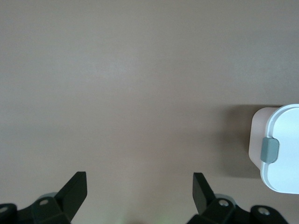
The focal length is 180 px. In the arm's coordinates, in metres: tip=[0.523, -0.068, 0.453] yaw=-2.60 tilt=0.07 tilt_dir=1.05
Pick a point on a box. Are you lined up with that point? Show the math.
Box: at (280, 149)
Spot straight below the gripper: (156, 115)
Error right in the image ~ 0.318 m
Error up in the image ~ -0.072 m
Image right, in the arm's axes = (cos(yaw), sin(yaw)) = (cos(-2.60), sin(-2.60)) = (-0.857, -0.516)
Image up, in the arm's axes = (-sin(yaw), cos(yaw)) = (0.516, -0.857)
Move = error right * image right + error up * image up = 0.318 * (-0.857, -0.516) + (-0.072) * (0.516, -0.857) = (-0.310, -0.102) m
Goal = tip + move = (0.523, -0.068) + (-0.310, -0.102) = (0.213, -0.170) m
Distance to move = sqrt((-0.310)**2 + (-0.102)**2) = 0.326 m
Lined up (within 0.02 m)? 0.326 >= 0.02, so no
